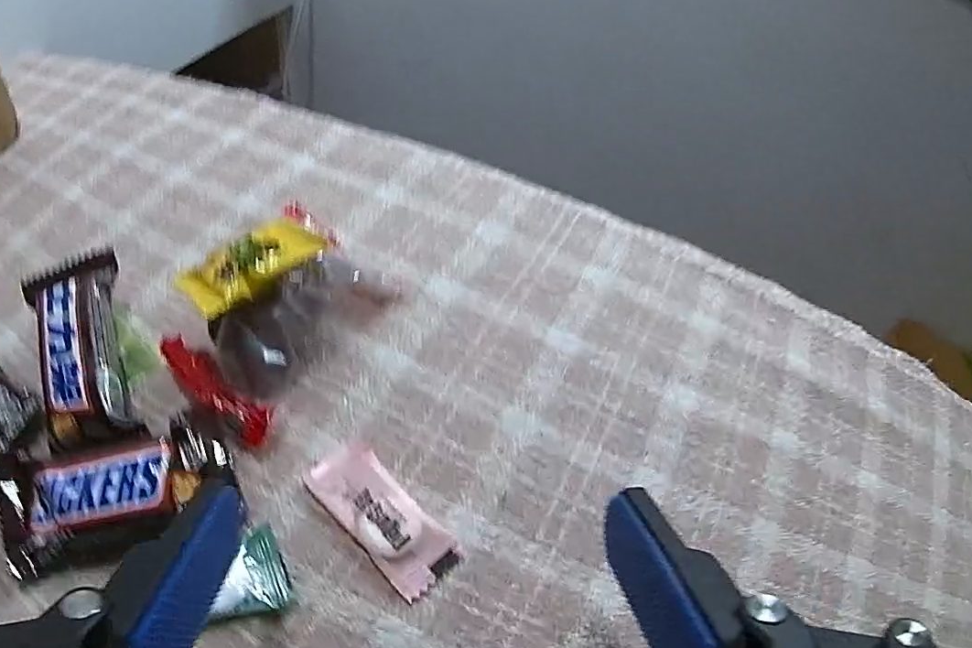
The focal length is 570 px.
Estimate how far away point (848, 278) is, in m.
0.561
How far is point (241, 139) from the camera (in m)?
0.266
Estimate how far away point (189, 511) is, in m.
0.098
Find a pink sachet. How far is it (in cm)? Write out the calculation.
Pixel: (405, 542)
Edge pixels: (357, 540), (409, 495)
Span in the image = √((409 - 357)² + (540 - 495)²) = 69 px
Physical span ≈ 2.0 cm
Distance from the camera = focal length · physical span / span in the image = 570 · 2.0 / 69 = 16.5 cm
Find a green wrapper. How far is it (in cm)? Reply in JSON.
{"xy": [257, 584], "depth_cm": 14.0}
